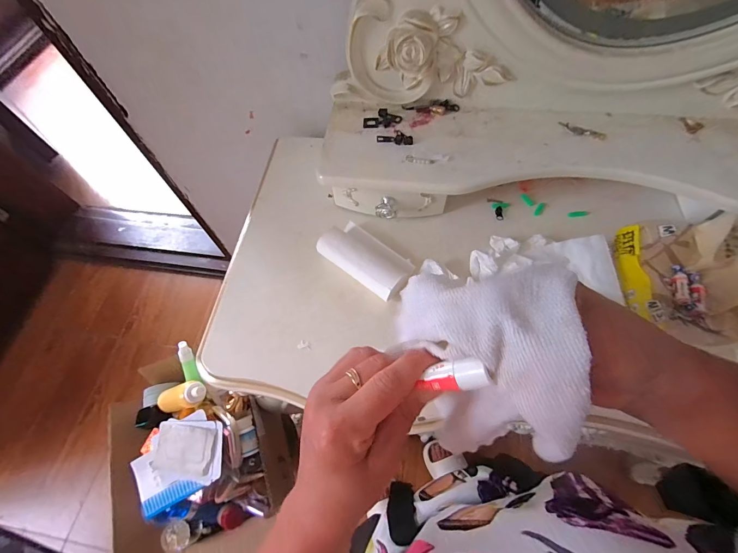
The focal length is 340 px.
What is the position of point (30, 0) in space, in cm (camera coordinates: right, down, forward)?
(-54.2, -44.2, 54.0)

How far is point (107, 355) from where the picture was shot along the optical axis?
133.0cm

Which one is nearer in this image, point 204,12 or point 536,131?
point 536,131

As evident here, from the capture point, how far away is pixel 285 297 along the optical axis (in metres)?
0.490

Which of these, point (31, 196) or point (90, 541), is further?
point (31, 196)

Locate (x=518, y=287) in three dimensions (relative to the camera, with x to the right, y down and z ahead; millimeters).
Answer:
(81, 6, 184)

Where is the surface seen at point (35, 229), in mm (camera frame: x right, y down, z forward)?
(-1524, -213, 1540)

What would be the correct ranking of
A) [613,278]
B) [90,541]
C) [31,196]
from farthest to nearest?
[31,196] > [90,541] > [613,278]

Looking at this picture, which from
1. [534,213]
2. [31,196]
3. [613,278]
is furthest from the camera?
[31,196]

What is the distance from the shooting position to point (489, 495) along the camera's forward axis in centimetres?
35.7

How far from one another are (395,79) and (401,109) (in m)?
0.041

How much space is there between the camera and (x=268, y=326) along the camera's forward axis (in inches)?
18.44

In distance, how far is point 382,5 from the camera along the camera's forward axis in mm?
390

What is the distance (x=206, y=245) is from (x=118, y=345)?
51.9 cm

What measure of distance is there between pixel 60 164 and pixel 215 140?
152.8cm

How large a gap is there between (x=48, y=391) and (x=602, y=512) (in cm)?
194.9

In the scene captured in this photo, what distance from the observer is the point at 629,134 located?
0.451 m

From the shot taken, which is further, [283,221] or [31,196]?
[31,196]

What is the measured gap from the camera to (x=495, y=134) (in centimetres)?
46.8

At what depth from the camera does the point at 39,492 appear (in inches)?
45.70

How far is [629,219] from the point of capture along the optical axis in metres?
0.475

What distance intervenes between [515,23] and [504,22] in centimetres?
1.1

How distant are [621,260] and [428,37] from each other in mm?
375
